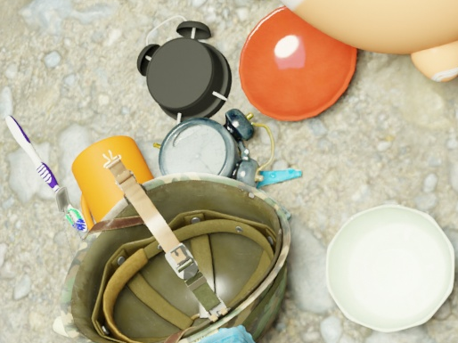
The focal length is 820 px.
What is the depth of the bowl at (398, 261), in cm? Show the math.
Edge pixels: (325, 268), (455, 268)
Physical span ≈ 12.1 cm
Apparent span = 455 - 325 = 130 px
Distance = focal length · physical span / apparent span = 820 · 12.1 / 130 = 76.3 cm
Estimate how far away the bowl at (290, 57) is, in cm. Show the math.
Edge pixels: (244, 43), (339, 99)
Physical span ≈ 11.2 cm
Apparent span = √((339 - 244)² + (99 - 43)²) = 110 px
Distance = focal length · physical span / apparent span = 820 · 11.2 / 110 = 83.5 cm
